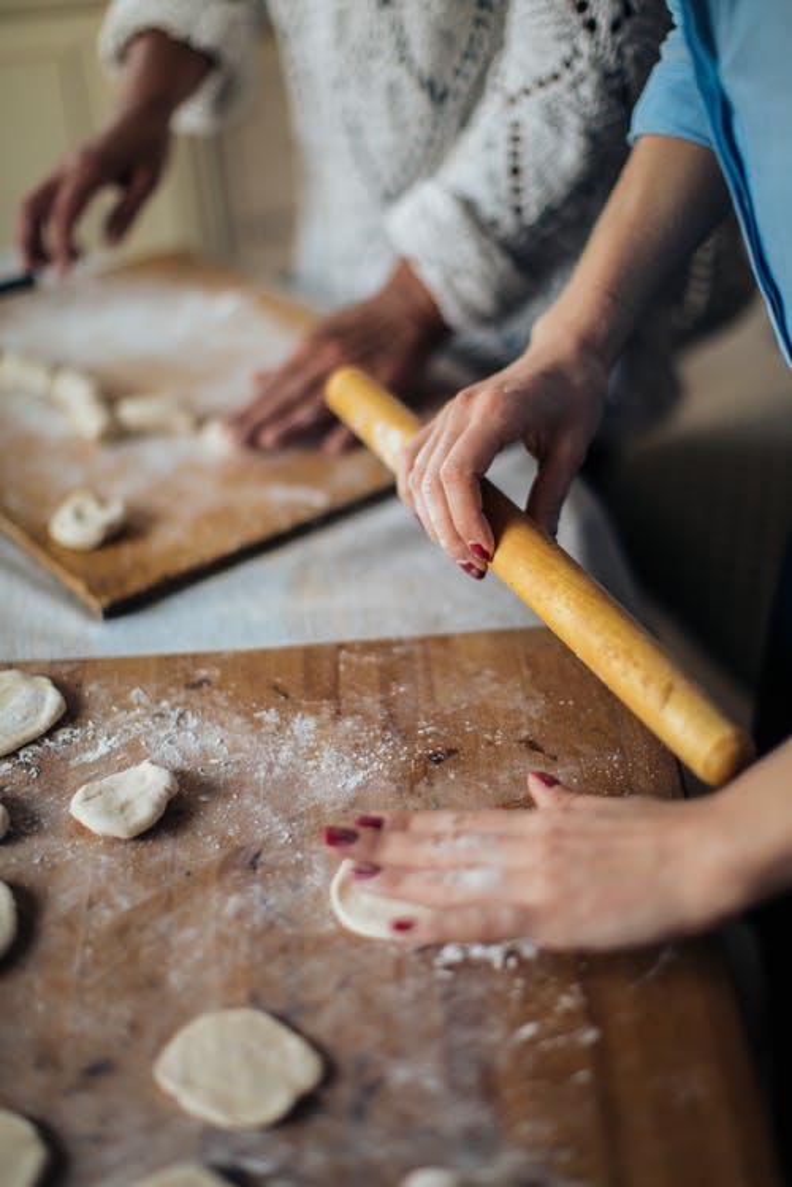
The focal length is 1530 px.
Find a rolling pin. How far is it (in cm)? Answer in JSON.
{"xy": [567, 602], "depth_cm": 73.3}
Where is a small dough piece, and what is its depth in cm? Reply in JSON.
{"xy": [238, 1069], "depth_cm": 62.8}
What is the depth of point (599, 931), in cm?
63.2
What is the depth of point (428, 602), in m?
0.876
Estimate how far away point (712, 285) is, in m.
1.022
